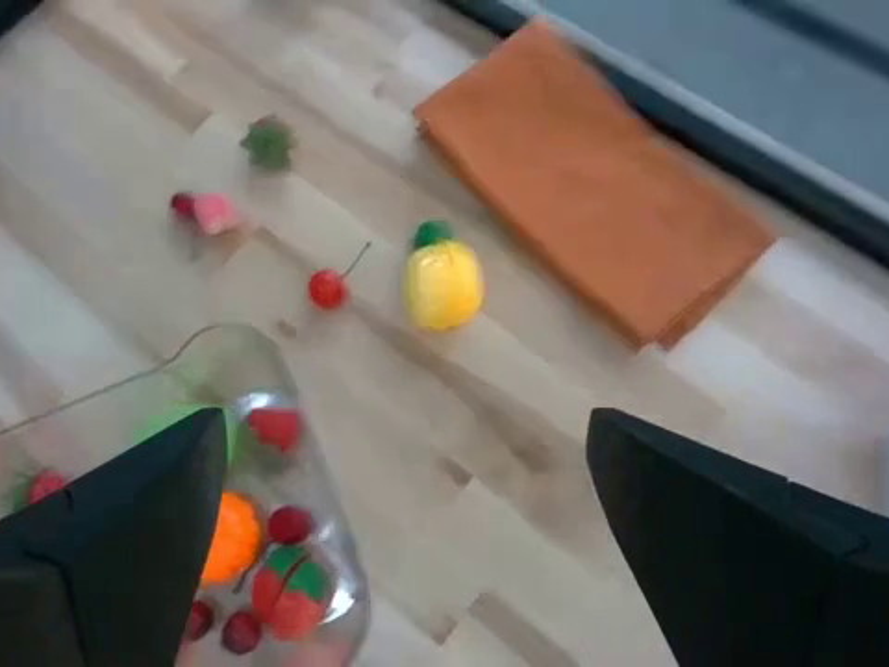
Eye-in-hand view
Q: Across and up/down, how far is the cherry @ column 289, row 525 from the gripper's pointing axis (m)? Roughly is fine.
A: It's 0.06 m left and 0.17 m down.
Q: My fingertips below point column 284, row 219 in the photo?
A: Yep.
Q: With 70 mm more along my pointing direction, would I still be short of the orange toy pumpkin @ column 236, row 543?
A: Yep.
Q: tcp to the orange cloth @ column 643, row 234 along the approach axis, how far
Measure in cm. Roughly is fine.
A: Something like 30 cm.
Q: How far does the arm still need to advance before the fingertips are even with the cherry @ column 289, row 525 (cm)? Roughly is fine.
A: The cherry @ column 289, row 525 is 19 cm ahead.
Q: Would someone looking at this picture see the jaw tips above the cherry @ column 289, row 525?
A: Yep.
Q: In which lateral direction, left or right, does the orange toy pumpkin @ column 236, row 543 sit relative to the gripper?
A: Easy: left.
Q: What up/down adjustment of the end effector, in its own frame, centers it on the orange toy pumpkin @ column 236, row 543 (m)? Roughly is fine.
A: It's 0.17 m down in the gripper's frame.
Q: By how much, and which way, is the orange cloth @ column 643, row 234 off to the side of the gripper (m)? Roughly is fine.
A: 0.17 m right, approximately.
